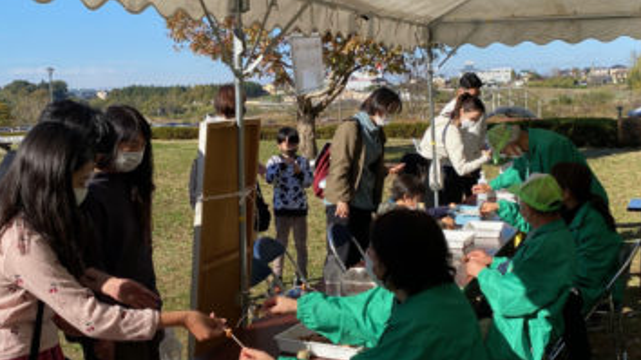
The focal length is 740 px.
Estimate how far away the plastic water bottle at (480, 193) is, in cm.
606.4
